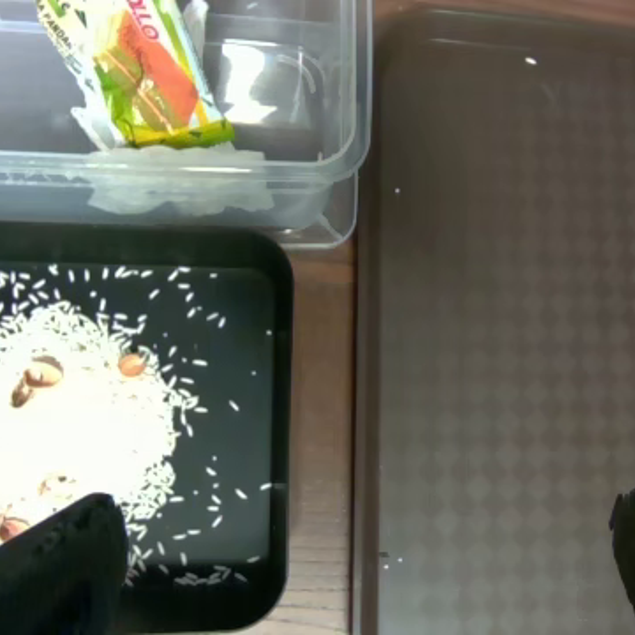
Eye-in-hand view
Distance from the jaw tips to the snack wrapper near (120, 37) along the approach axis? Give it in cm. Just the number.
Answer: 20.8
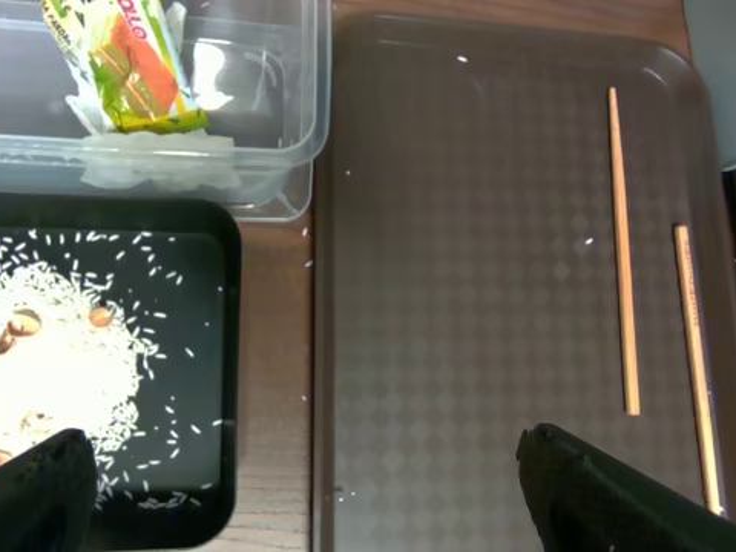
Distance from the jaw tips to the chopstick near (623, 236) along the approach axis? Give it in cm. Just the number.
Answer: 26.3
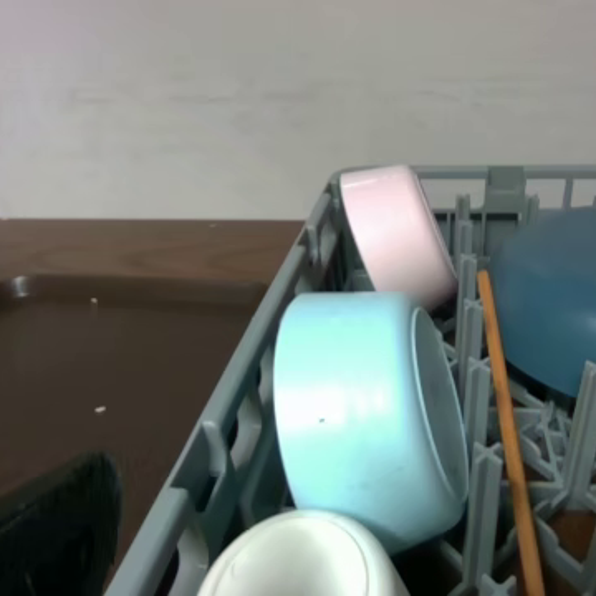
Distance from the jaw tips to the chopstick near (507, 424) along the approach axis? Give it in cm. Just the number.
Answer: 14.7
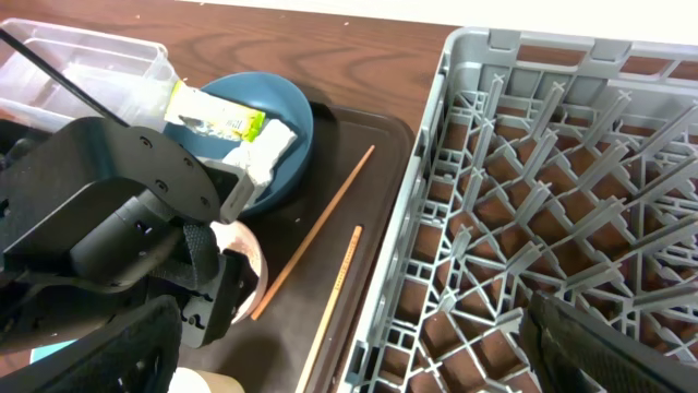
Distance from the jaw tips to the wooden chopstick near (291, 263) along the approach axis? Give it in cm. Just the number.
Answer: 25.1
